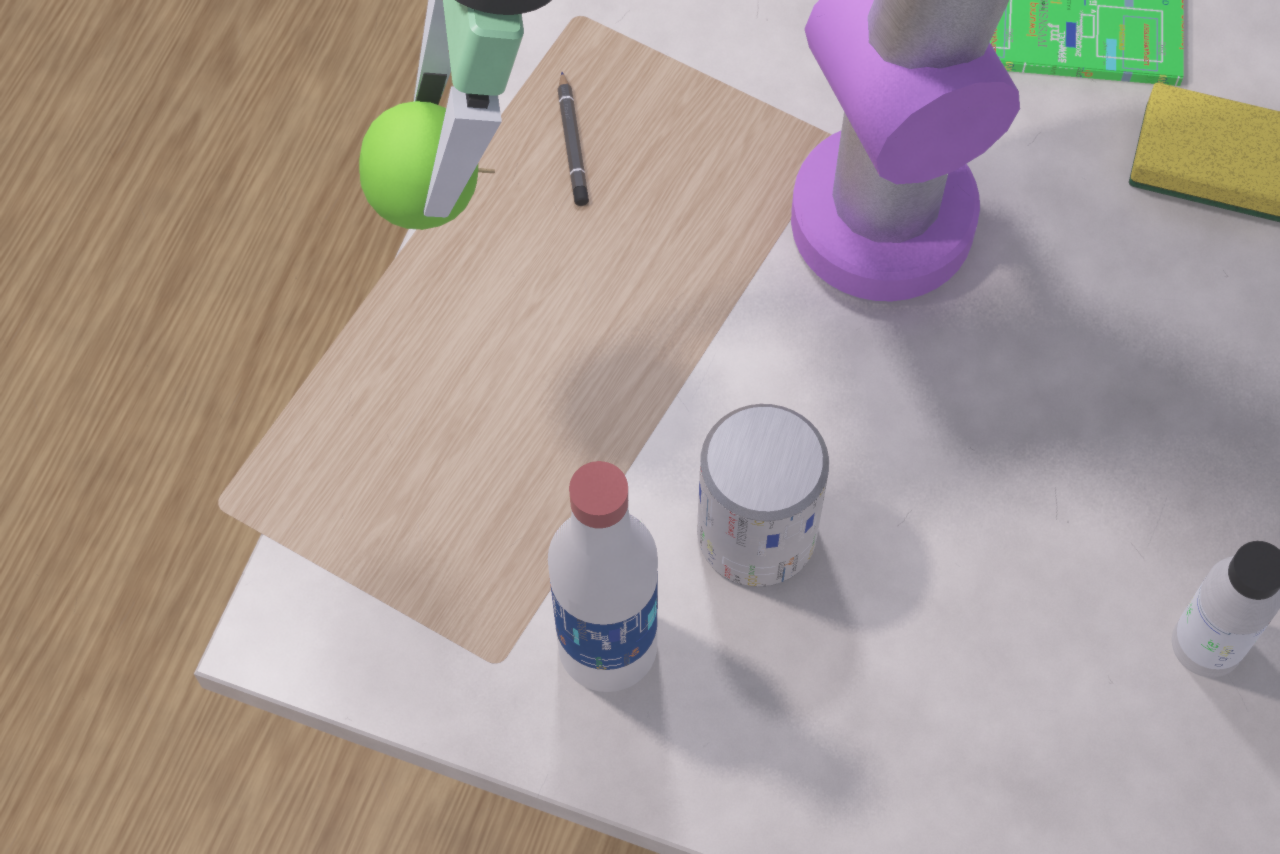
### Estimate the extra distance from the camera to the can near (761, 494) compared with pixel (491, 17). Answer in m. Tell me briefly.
The extra depth of the can near (761, 494) over pixel (491, 17) is 0.21 m.

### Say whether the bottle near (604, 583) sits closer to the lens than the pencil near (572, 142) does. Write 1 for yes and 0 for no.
1

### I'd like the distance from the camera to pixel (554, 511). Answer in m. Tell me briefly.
Pixel (554, 511) sits 1.31 m from the camera.

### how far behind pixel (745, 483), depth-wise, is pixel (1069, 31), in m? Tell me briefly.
In this image, pixel (1069, 31) is behind pixel (745, 483) by roughly 0.26 m.

